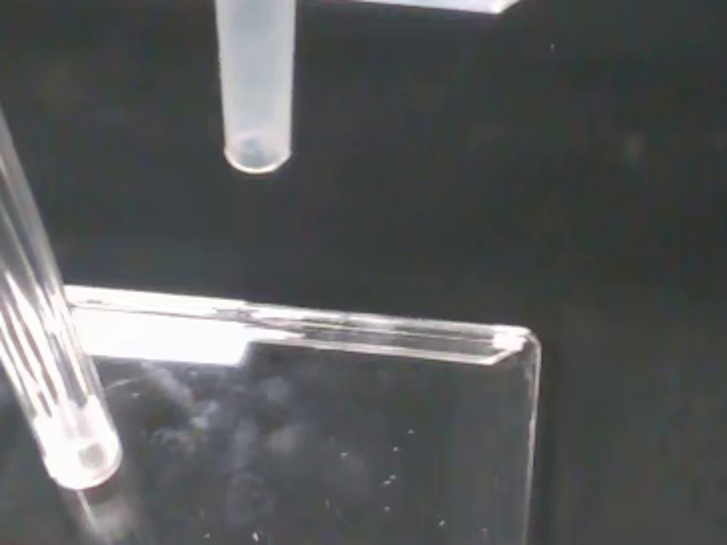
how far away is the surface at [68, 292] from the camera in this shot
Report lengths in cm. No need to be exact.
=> Depth: 31 centimeters.
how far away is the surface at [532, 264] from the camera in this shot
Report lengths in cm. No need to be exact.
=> Somewhere near 32 centimeters.
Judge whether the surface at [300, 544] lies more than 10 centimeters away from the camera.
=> Yes
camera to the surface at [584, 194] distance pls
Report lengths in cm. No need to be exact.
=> About 33 centimeters.
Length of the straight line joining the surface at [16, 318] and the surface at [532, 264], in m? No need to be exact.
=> About 0.14 meters.
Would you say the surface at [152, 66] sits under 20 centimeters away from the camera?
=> No
